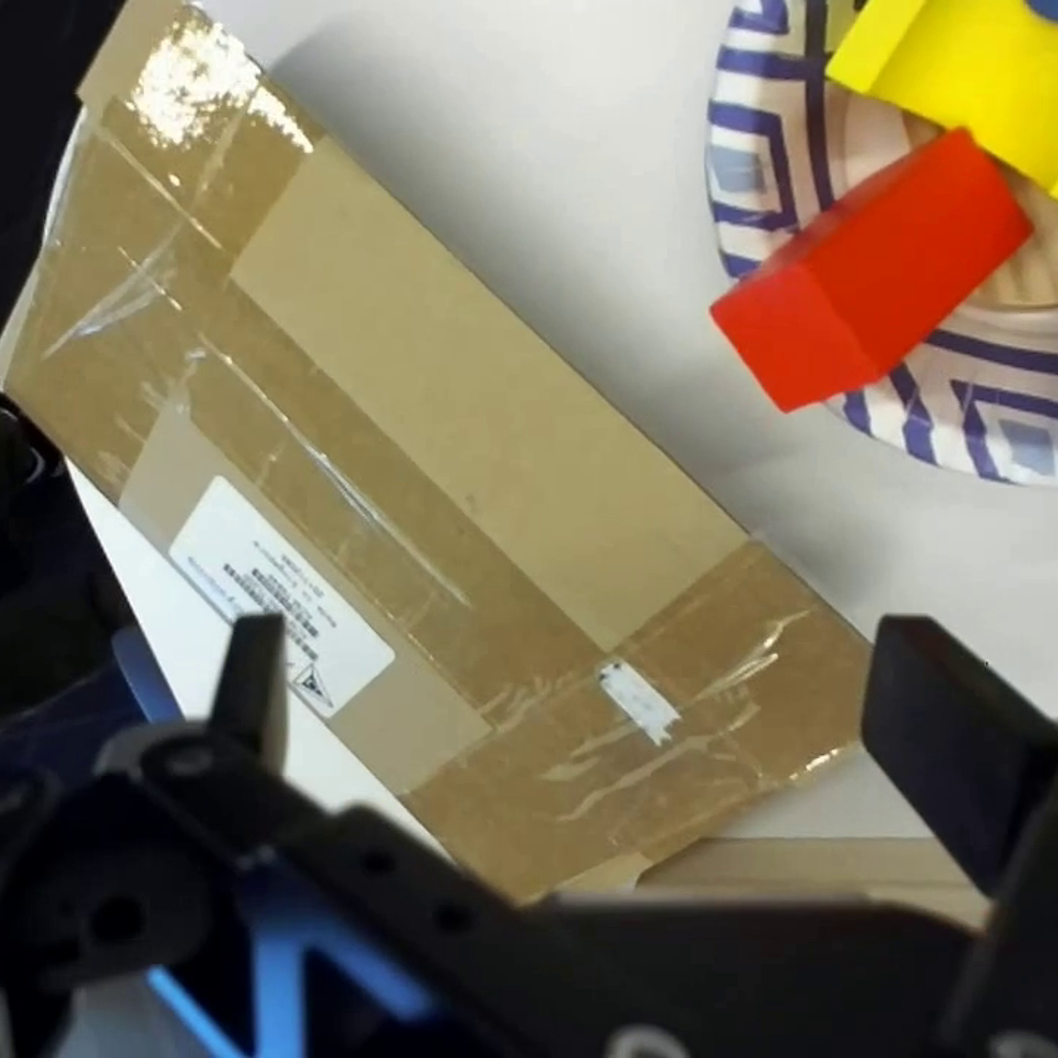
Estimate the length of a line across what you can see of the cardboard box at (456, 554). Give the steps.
Real span ≈ 24.7 cm
Edges: (61, 177), (728, 814)
Span in pixels = √((728 − 61)² + (814 − 177)²) = 922 px
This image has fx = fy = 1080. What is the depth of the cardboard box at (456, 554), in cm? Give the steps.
Distance = focal length × real span ÷ span in pixels = 1080 × 24.7 ÷ 922 = 28.9 cm
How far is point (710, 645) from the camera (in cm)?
26.1
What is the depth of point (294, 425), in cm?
29.5
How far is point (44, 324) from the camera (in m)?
0.332
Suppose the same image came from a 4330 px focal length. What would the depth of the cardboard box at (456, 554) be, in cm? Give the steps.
Distance = focal length × real span ÷ span in pixels = 4330 × 24.7 ÷ 922 = 116.0 cm
